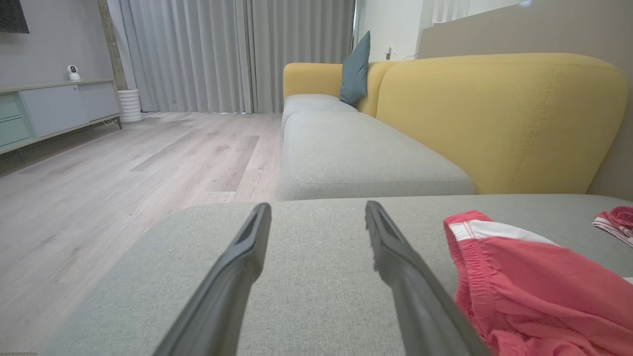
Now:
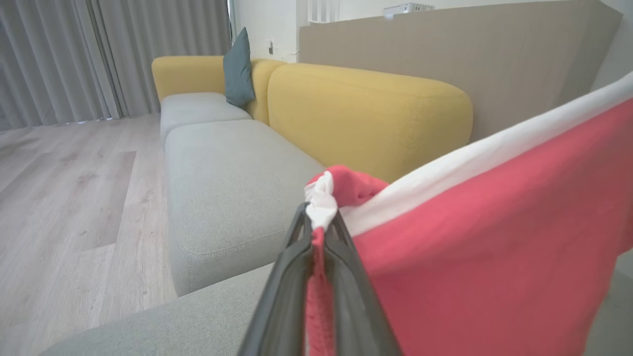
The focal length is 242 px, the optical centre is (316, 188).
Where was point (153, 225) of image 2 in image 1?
[264, 185]
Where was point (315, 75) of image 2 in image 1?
[433, 63]
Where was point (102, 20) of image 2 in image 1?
[253, 34]
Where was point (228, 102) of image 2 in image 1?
[341, 100]
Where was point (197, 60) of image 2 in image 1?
[320, 66]
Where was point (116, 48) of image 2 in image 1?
[259, 56]
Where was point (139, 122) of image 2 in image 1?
[265, 117]
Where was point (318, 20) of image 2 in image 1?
[443, 20]
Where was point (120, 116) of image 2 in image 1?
[252, 112]
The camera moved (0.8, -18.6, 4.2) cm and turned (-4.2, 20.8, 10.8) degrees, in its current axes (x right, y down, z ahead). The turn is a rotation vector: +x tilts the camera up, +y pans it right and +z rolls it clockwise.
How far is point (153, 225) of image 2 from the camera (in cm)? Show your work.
In image 1: (264, 185)
Lens distortion: small
Corrected for the turn = (264, 185) rotated by (4.2, -20.8, -10.8) degrees = (158, 186)
Disparity in y = 186 - 225 = -39 px
Pixels from centre = 186 - 188 = -2 px
Depth = (focal length · move down - pixels from centre · move ahead) / disparity = (242 · (-18.6) - (-2) · 4.2) / (-39) = (-4501.2 - (-8.4)) / (-39) = -4492.8 / (-39) = 115.2 cm
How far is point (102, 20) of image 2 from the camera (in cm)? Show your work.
In image 1: (253, 34)
Lens distortion: too large to triangulate
Estimated depth ≈ 244.0 cm
